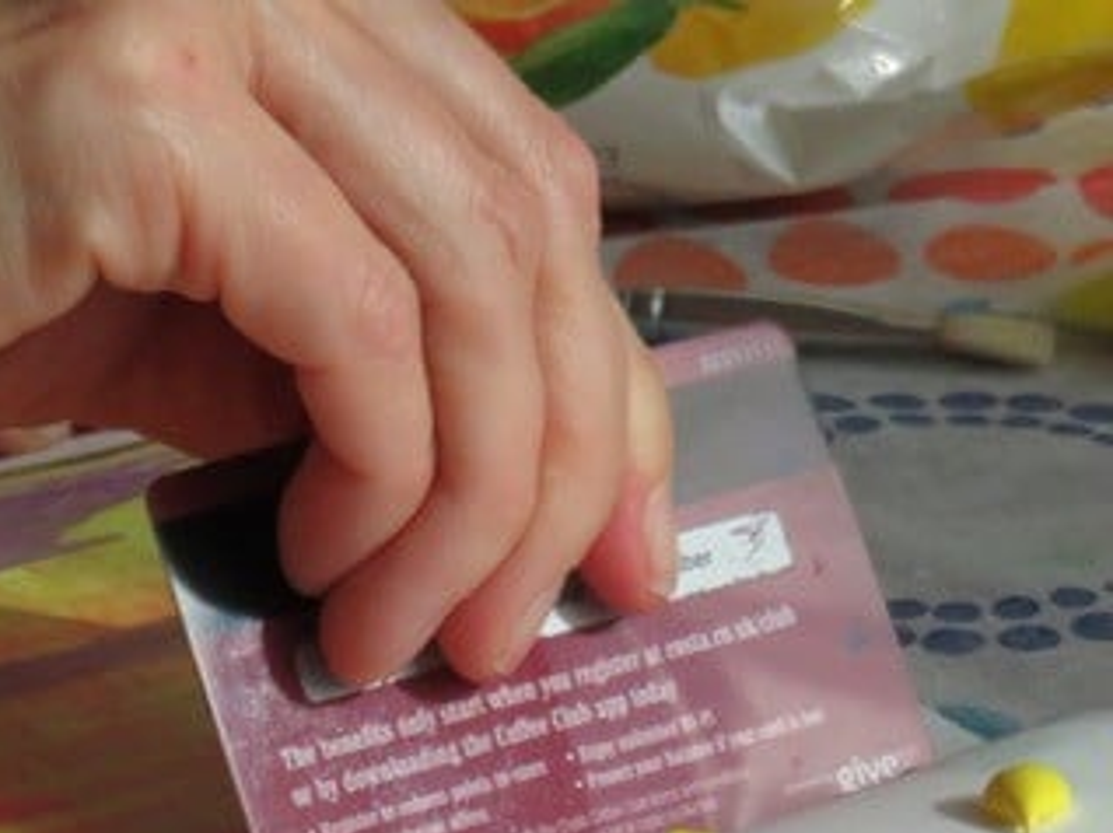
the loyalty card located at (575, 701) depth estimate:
58.0 centimetres
